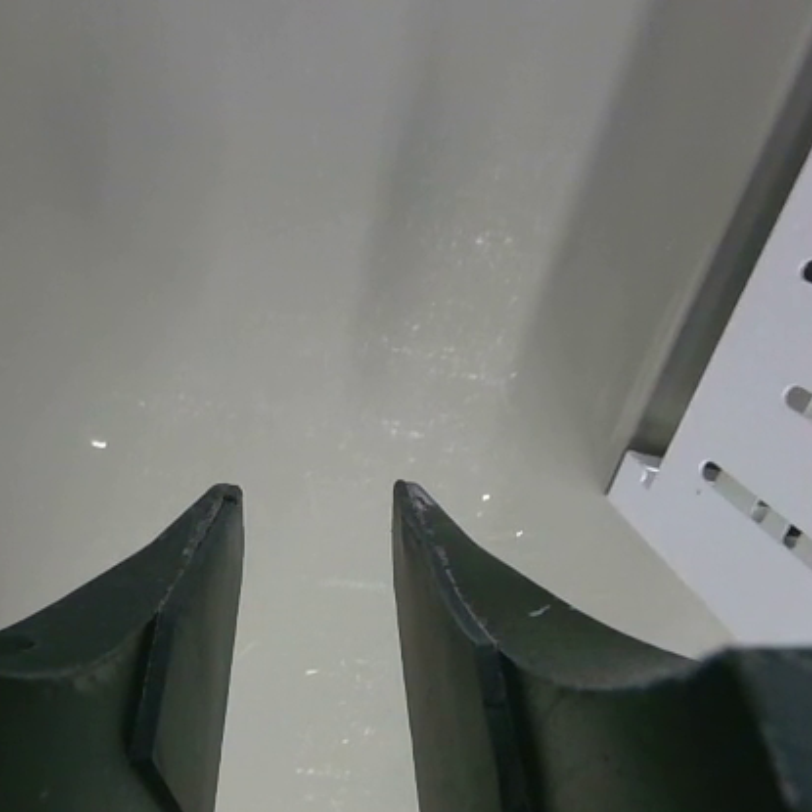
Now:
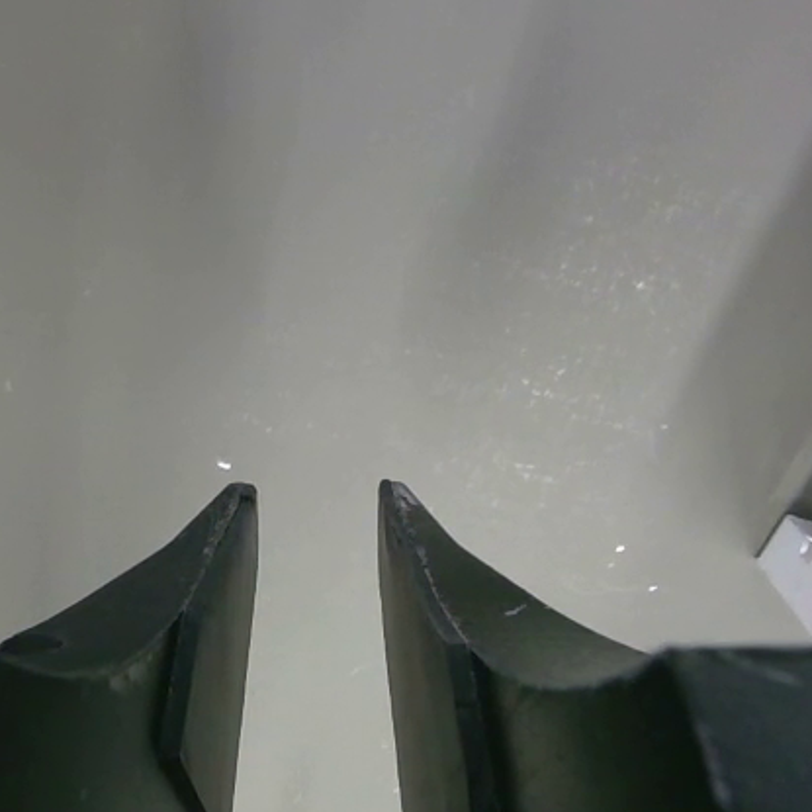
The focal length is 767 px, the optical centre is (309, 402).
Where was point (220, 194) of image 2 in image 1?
[77, 166]
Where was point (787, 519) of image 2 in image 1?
[628, 455]
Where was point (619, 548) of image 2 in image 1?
[485, 497]
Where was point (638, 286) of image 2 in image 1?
[477, 242]
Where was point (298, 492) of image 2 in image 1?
[176, 466]
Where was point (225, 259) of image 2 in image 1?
[87, 231]
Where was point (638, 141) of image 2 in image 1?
[465, 107]
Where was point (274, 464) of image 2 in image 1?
[148, 436]
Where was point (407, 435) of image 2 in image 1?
[278, 399]
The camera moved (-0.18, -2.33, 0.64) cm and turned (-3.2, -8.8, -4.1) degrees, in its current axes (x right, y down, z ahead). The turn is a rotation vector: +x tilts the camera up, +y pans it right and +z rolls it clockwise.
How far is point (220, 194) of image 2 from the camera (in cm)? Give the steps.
Same point in image 1: (77, 166)
Lens distortion: small
With the camera's turn undone = (77, 166) rotated by (3.2, 8.8, 4.1) degrees = (216, 115)
Disparity in y = 115 - 194 = -79 px
Pixels from centre = 115 - 402 = -287 px
Depth = (focal length * move down - pixels from centre * move ahead) / disparity = (767 * (-2.33) - (-287) * 0.64) / (-79) = (-1787.11 - (-183.68)) / (-79) = -1603.43 / (-79) = 20.3 cm
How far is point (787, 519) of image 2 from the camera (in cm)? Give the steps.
Same point in image 1: (628, 455)
Lens distortion: small
With the camera's turn undone = (628, 455) rotated by (3.2, 8.8, 4.1) degrees = (772, 443)
Disparity in y = 443 - 519 = -76 px
Pixels from centre = 443 - 402 = 41 px
Depth = (focal length * move down - pixels from centre * move ahead) / disparity = (767 * (-2.33) - 41 * 0.64) / (-76) = (-1787.11 - 26.24) / (-76) = -1813.35 / (-76) = 23.9 cm
